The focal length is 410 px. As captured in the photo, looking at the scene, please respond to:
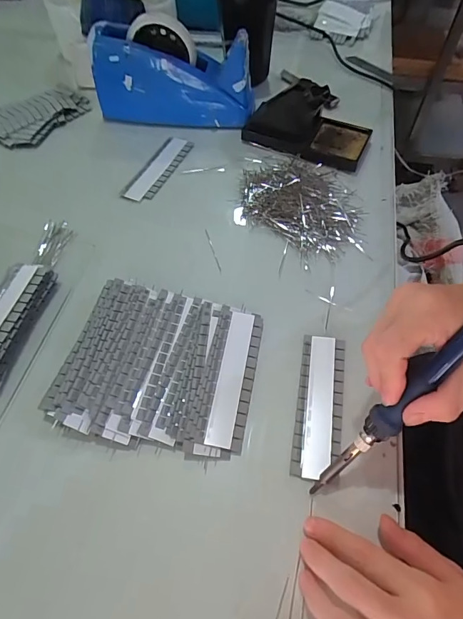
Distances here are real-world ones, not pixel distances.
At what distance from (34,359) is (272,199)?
0.307m

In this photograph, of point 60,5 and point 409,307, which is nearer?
point 409,307

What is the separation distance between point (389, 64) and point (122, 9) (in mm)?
1013

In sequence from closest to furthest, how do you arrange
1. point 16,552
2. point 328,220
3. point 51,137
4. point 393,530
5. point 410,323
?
point 410,323 < point 393,530 < point 16,552 < point 328,220 < point 51,137

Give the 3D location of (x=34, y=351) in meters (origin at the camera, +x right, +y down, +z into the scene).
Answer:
(-0.185, 0.039, 0.387)

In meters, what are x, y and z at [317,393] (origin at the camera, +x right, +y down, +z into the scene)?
(0.076, 0.073, 0.355)

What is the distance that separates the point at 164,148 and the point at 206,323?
277mm

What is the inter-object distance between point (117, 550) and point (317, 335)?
262mm

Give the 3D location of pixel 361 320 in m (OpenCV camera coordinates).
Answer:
(0.127, 0.011, 0.393)

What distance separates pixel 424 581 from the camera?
26.0cm

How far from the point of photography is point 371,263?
1.420 feet

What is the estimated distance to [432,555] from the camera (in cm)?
28.0

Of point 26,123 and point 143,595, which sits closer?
point 143,595

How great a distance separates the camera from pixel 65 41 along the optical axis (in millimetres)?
614

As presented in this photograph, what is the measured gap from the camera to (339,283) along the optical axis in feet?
1.373

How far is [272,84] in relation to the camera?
631 mm

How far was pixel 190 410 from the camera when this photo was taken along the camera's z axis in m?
0.343

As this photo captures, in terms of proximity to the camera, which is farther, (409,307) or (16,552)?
(16,552)

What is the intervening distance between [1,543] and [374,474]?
30.9cm

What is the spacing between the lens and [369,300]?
40.8 centimetres

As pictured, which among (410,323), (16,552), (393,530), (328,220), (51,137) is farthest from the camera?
(51,137)

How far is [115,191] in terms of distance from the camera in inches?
19.66

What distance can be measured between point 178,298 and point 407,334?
0.223m
